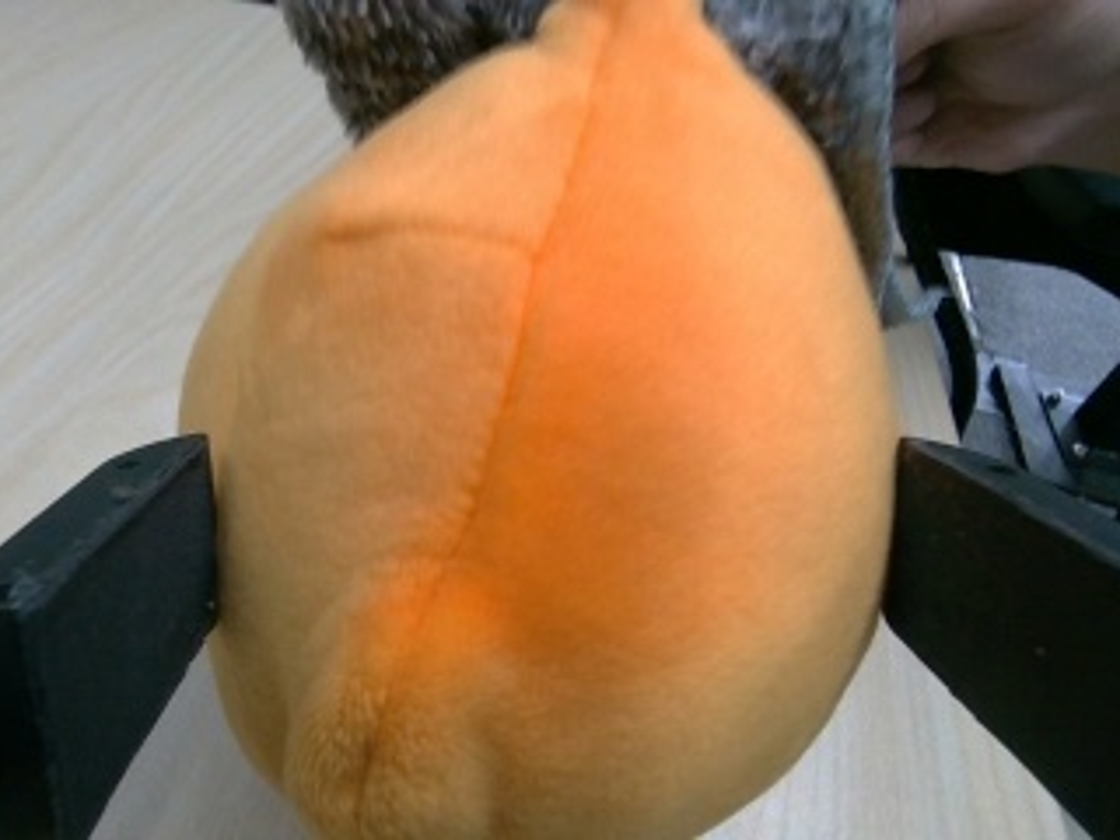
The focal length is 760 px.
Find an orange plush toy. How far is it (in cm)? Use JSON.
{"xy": [544, 435], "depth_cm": 6.9}
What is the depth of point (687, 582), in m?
0.068
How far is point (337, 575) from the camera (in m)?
0.075
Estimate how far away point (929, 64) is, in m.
0.203
